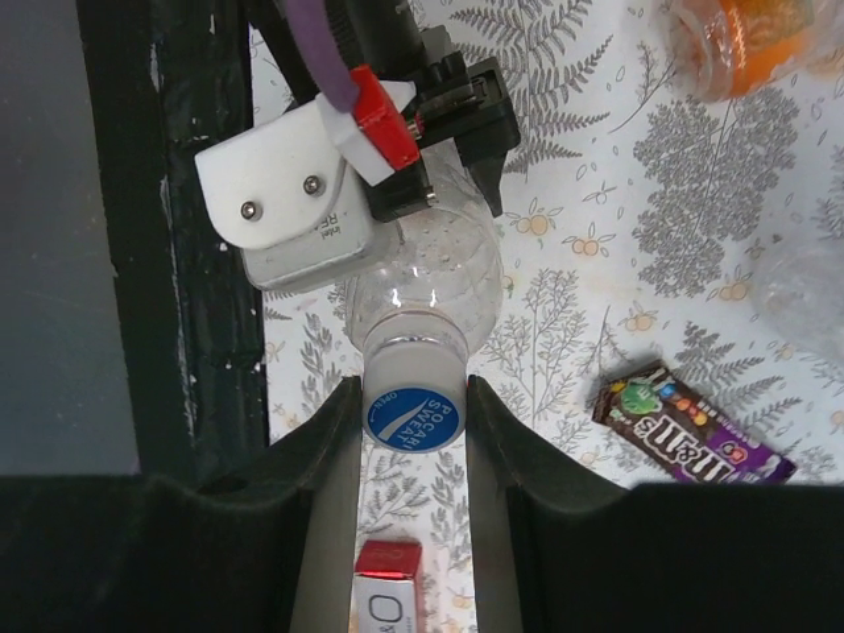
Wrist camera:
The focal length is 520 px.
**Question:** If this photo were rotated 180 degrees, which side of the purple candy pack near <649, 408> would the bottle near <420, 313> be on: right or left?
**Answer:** right

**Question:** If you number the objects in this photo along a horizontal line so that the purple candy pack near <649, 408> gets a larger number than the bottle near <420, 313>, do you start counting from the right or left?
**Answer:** left

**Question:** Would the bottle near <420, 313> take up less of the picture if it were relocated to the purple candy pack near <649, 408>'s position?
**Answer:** yes

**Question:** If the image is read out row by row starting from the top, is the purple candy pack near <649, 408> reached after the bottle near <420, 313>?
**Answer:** yes

